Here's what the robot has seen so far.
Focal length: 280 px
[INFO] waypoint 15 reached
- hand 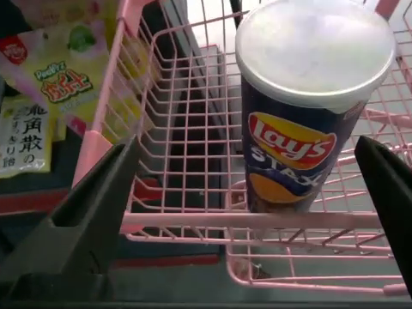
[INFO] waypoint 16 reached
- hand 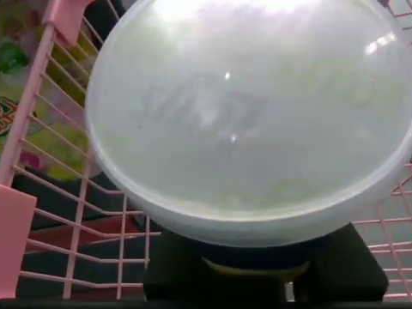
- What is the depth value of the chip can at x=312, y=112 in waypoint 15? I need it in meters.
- 0.115 m
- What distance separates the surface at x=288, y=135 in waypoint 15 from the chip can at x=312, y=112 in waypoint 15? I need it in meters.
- 0.020 m
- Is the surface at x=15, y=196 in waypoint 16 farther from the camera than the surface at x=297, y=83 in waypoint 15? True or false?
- true
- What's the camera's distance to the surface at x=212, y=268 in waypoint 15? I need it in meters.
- 0.818 m
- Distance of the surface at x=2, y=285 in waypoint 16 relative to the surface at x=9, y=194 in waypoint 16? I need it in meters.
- 0.049 m
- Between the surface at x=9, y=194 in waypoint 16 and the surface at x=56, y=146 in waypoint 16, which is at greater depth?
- the surface at x=56, y=146 in waypoint 16
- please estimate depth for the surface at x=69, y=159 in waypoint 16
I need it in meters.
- 0.383 m
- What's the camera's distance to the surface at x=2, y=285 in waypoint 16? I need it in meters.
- 0.155 m
